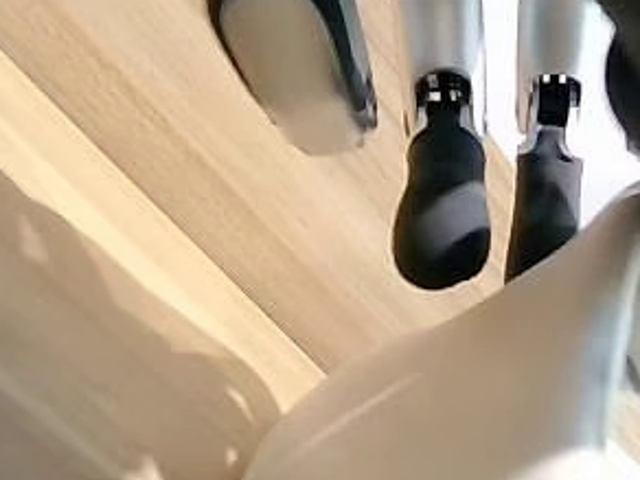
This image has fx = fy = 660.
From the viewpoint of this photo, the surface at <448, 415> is 7.7 cm away.
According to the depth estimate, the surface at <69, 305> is 8.1 cm from the camera.
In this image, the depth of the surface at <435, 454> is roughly 7.5 cm.
